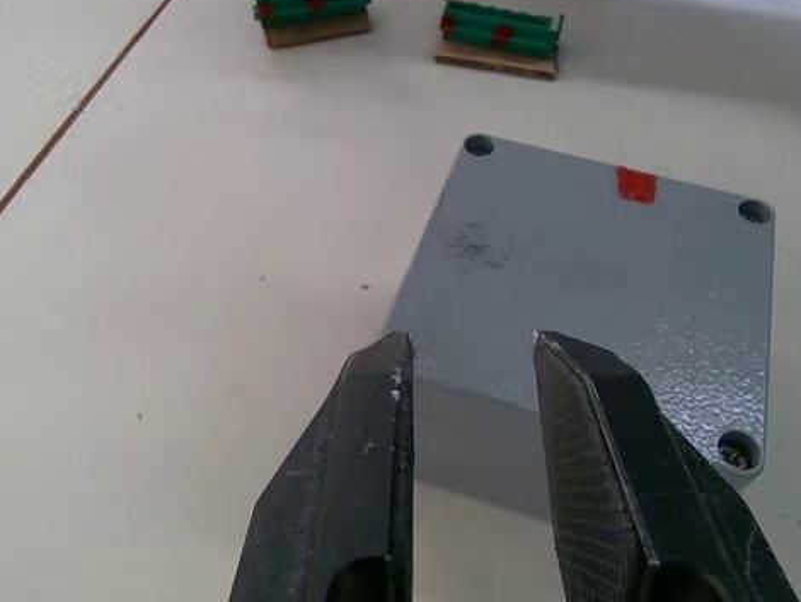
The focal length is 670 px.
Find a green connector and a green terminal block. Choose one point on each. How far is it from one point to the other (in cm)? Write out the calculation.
Green connector: pixel (474, 24), depth ≈ 26.4 cm
Green terminal block: pixel (297, 12), depth ≈ 26.8 cm
Offset in the image plane ≈ 7.1 cm
Depth offset = 26.8 - 26.4 = 0.4 cm
Straight-line distance = √(offset in the image plane² + depth offset²) = √(7.1² + 0.4²) = 7.1 cm
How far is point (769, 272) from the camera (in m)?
0.148
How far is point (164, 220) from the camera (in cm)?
22.9
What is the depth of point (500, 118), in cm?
25.5
